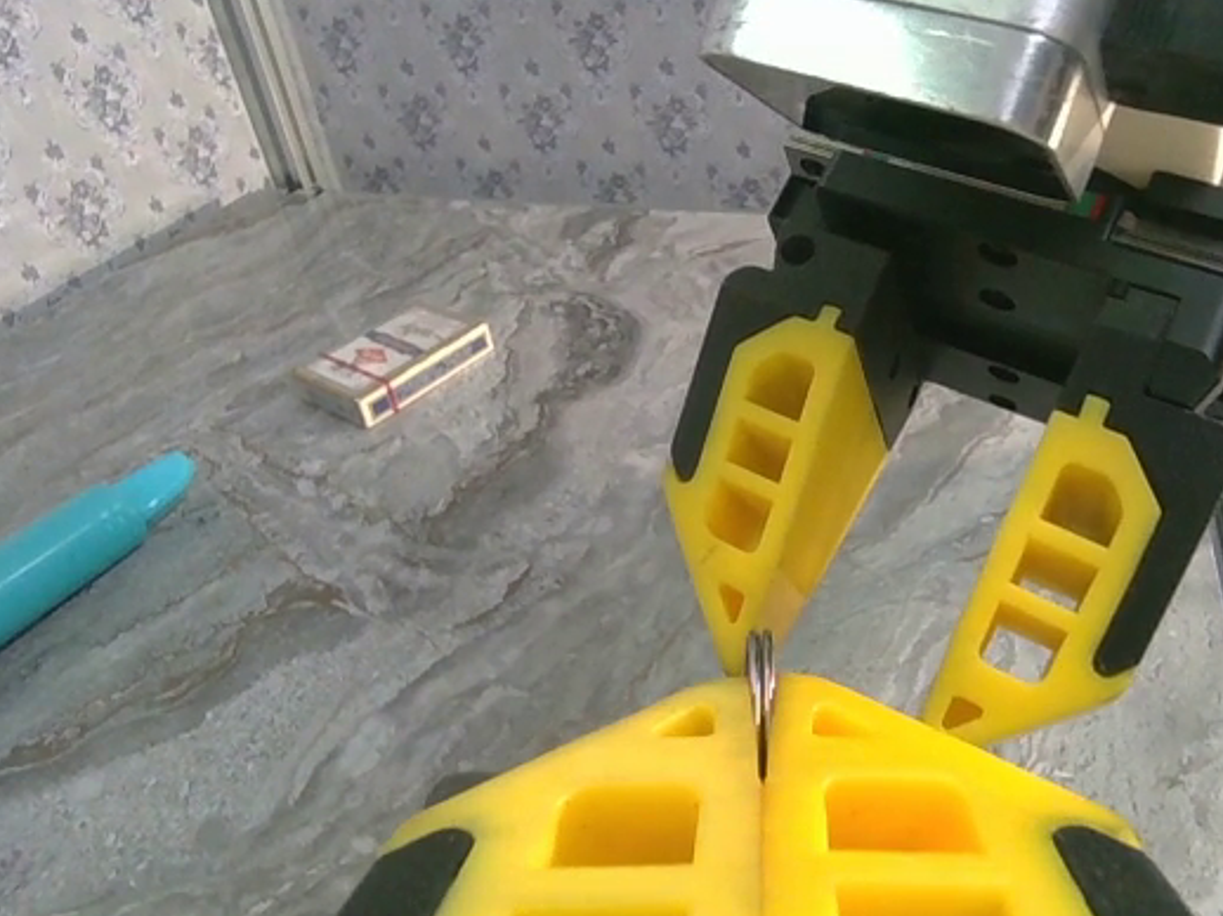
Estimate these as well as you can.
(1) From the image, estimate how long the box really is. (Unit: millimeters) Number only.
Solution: 93
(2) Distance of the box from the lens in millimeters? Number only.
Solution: 476
